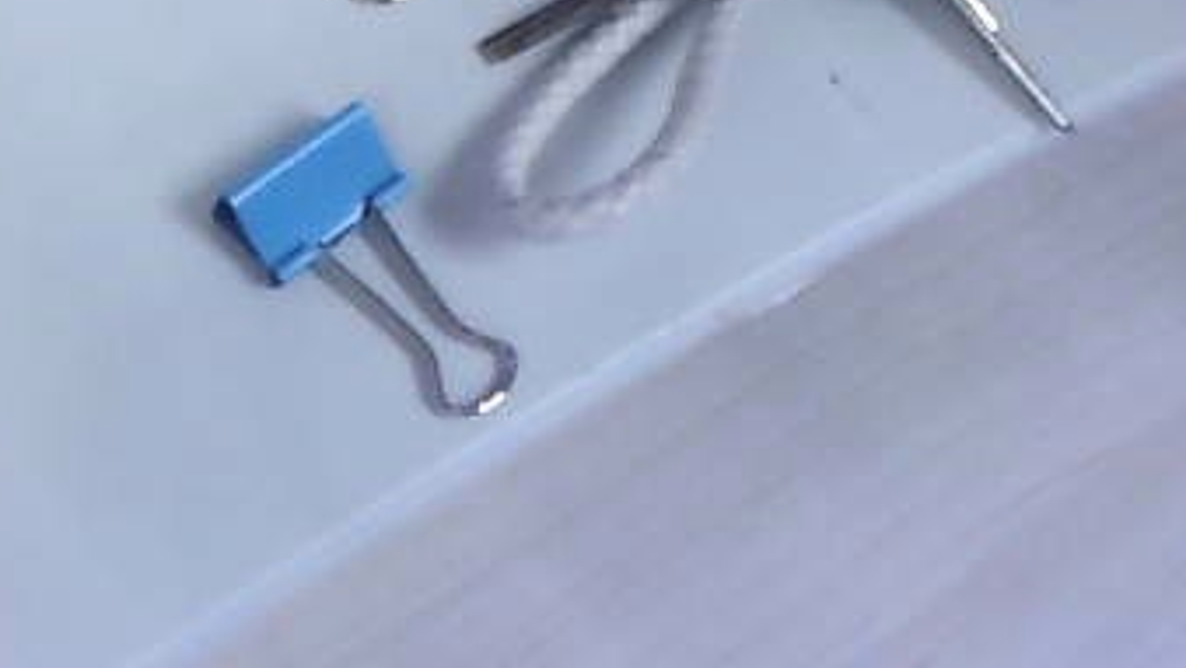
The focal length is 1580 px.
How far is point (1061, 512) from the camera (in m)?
0.308
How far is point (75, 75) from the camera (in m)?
0.238
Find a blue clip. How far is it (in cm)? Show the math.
Position in the image: (327, 187)
Edges: (282, 151), (462, 414)
Size in pixels = √((462 − 282)² + (414 − 151)²) = 319 px
Real size ≈ 4.6 cm
Distance = focal length × real size ÷ size in pixels = 1580 × 4.6 ÷ 319 = 22.8 cm
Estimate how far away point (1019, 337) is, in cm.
32.3
